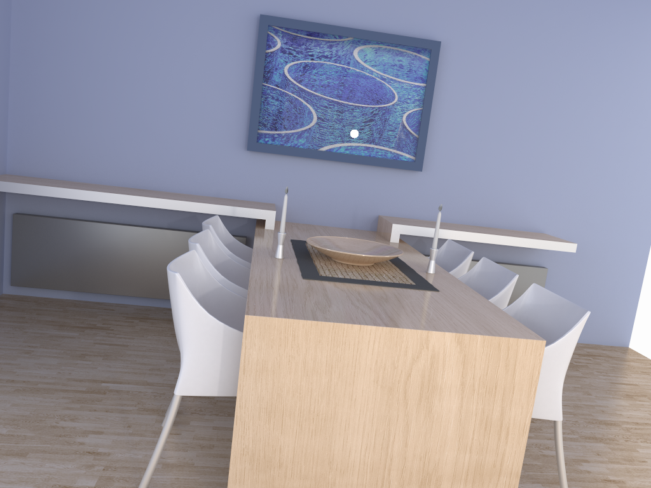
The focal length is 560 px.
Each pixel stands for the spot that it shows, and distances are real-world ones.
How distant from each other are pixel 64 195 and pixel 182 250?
0.85 meters

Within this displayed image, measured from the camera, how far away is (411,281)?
2.54 m

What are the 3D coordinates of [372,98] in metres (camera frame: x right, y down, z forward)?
(0.32, -1.01, 3.92)

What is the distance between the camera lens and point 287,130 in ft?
12.8

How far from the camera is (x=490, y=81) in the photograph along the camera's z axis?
4.06 m

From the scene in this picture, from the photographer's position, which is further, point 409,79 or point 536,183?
point 536,183

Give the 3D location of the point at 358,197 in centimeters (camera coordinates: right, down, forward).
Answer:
(24, -34, 410)

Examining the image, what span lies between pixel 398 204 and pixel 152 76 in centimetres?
193

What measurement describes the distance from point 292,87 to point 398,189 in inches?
41.3

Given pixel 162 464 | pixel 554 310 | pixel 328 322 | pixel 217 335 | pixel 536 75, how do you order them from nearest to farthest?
pixel 328 322 → pixel 217 335 → pixel 162 464 → pixel 554 310 → pixel 536 75

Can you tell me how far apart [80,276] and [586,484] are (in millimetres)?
3292

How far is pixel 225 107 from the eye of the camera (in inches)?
153

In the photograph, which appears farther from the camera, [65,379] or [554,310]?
[65,379]

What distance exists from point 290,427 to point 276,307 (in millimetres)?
391

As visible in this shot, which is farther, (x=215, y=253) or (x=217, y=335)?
(x=215, y=253)

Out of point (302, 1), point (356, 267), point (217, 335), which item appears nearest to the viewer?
point (217, 335)

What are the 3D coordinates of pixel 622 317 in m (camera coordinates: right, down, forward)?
(2.36, 0.59, 4.49)

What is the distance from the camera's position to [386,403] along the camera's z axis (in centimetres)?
186

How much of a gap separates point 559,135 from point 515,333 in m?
2.73

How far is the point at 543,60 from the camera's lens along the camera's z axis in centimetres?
407

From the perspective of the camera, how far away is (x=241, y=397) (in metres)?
1.81

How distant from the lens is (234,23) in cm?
381

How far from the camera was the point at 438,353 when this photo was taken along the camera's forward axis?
1.85 metres
